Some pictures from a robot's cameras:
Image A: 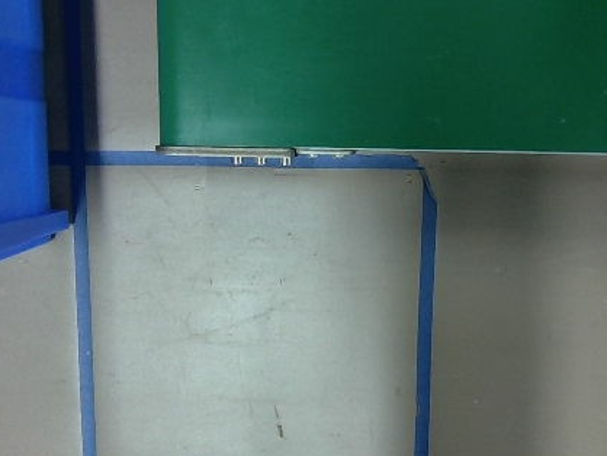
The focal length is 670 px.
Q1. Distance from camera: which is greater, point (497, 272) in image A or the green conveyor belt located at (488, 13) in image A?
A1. point (497, 272) in image A

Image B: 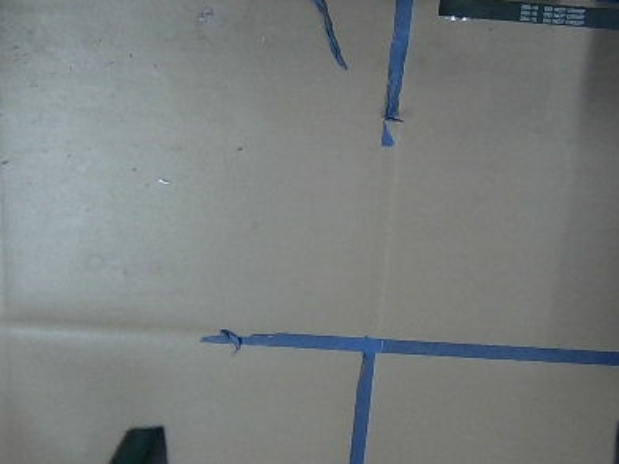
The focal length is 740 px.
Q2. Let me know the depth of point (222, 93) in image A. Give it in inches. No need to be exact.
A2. 15 inches

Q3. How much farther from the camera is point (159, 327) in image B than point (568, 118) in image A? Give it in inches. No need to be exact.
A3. 5 inches

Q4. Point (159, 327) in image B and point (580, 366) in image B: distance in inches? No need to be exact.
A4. 11 inches

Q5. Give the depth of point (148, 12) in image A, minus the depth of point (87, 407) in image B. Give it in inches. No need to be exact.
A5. -3 inches

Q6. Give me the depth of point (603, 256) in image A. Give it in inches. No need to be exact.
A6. 18 inches

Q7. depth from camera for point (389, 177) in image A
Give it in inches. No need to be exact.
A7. 18 inches

